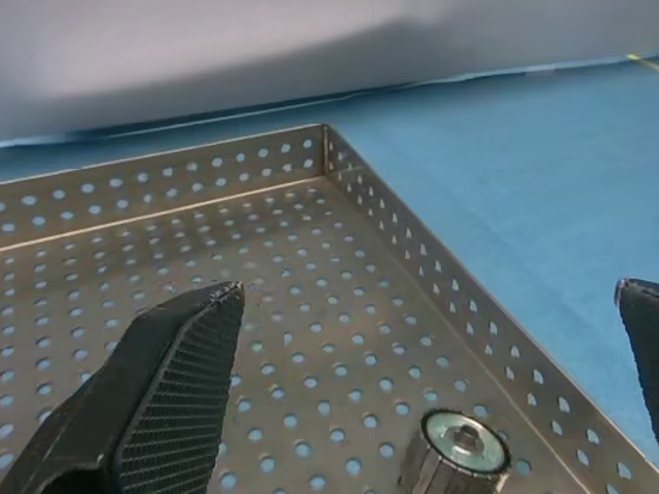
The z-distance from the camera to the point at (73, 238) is 0.354 m.
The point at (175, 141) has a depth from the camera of 0.461 m.
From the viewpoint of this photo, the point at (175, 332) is 0.078 m away.
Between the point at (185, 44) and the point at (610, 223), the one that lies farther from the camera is the point at (185, 44).
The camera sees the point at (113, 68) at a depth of 0.424 m.
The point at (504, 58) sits 0.565 m from the camera.
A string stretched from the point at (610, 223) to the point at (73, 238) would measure 0.352 m.
